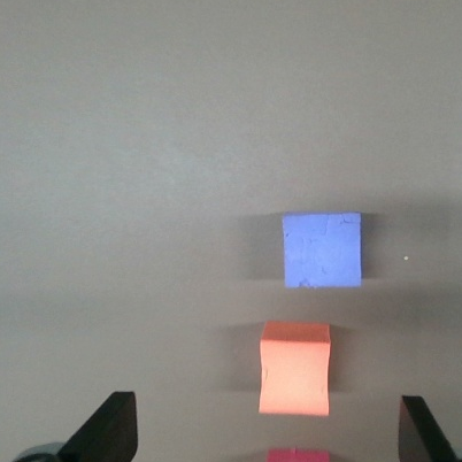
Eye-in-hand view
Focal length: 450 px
**Which horizontal and vertical shift centers the end effector on the purple-blue cube, in metres?**
0.028 m to the right / 0.054 m up.

**What's the straight-line gap from fingertip to the orange block, in metres?**
Around 0.201 m.

**Along the line the hand is pointing, how far ahead of the fingertips does the purple-blue cube lie, in metres?**
Around 0.192 m.

